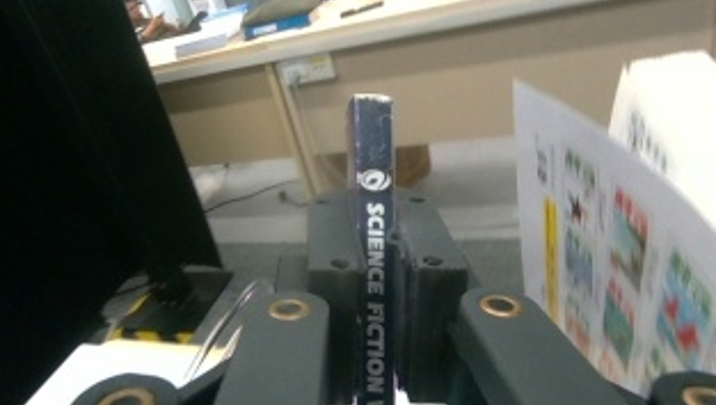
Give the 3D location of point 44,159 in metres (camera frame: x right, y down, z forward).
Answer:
(-0.886, -0.123, 1.334)

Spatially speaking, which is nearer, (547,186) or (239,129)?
(547,186)

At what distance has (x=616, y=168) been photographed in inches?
6.46

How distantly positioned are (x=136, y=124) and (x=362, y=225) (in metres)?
1.416

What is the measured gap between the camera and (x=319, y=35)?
1.455m

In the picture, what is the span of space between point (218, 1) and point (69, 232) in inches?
136.76

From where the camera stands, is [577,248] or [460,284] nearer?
[460,284]

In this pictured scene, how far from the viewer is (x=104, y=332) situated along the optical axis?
1544 mm

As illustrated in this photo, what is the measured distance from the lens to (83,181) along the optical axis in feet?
4.790

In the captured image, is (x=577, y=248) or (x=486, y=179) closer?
(x=577, y=248)

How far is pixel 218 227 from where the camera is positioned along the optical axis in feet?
6.856

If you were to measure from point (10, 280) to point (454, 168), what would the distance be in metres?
1.612

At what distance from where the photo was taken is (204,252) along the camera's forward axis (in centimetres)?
156.6

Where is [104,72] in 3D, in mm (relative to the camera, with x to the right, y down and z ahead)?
(-676, -347, 1267)

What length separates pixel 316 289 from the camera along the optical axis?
7.7 centimetres

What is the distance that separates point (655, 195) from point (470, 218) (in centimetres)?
164.9

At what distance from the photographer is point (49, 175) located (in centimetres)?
134.7

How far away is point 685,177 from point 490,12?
1.285 metres

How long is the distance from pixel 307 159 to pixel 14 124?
0.875 meters

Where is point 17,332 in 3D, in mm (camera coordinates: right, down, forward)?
(-912, 349, 1261)

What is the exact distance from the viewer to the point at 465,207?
6.034 feet

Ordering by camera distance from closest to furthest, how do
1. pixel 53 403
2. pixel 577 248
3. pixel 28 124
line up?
pixel 577 248
pixel 53 403
pixel 28 124

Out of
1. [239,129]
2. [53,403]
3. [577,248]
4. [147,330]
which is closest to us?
[577,248]
